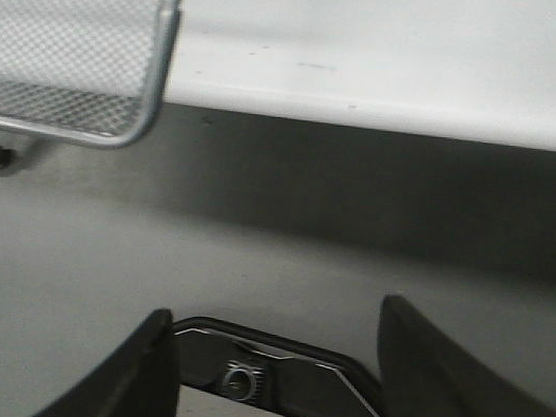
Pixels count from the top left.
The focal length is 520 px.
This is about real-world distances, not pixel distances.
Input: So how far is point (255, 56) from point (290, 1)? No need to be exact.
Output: 4 cm
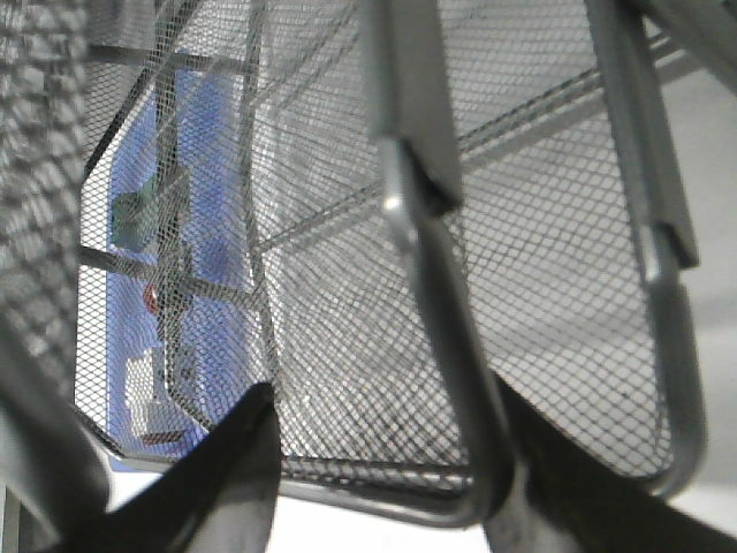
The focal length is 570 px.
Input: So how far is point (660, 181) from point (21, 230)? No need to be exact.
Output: 19 cm
